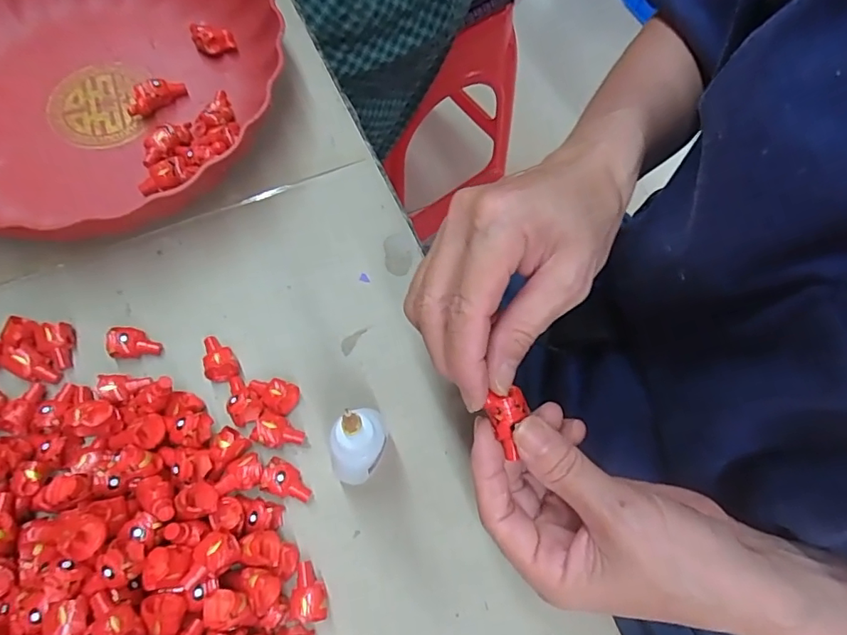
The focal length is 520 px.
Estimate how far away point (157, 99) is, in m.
0.330
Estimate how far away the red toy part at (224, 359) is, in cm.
28.1
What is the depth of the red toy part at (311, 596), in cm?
24.2
